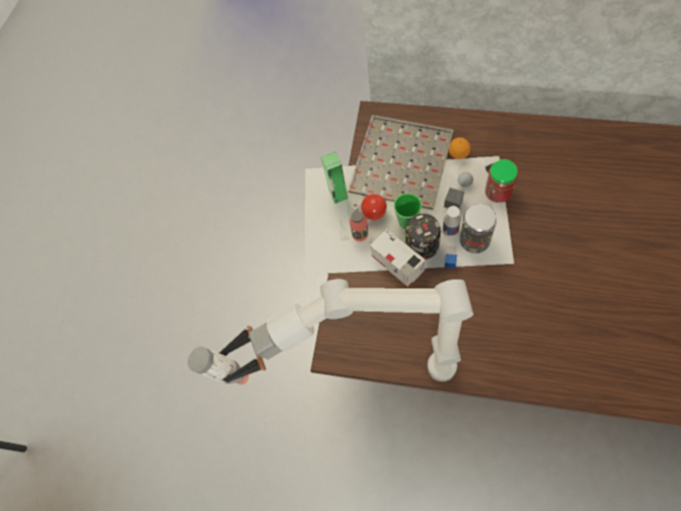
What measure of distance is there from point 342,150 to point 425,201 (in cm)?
109.3

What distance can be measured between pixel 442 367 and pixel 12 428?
181.2 cm

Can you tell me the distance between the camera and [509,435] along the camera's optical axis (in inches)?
84.96

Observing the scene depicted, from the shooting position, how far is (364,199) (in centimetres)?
163.3

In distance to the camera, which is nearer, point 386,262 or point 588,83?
point 386,262

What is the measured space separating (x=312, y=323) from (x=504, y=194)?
73.7 cm

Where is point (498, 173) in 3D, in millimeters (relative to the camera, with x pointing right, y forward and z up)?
(404, 1556, 209)

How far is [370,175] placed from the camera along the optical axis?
1.720 m

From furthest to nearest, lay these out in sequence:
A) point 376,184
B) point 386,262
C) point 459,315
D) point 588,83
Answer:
1. point 588,83
2. point 376,184
3. point 386,262
4. point 459,315

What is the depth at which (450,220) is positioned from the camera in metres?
1.543

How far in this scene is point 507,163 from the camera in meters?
1.565

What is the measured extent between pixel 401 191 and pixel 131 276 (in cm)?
138.1

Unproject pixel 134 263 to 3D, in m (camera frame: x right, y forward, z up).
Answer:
(-0.869, 2.577, -0.032)

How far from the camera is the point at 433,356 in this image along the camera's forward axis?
147.0 centimetres

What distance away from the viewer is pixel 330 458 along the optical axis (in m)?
2.188

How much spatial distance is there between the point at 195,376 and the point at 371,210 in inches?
45.09

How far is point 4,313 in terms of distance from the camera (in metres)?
2.544

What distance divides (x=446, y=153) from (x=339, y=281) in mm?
747

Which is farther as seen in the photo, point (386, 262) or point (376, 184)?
point (376, 184)

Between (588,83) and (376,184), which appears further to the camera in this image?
(588,83)

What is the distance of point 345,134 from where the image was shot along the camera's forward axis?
8.942 feet

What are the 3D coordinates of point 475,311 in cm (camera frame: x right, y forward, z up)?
(34.3, 153.9, -14.2)

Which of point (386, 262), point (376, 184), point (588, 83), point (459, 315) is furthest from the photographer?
point (588, 83)
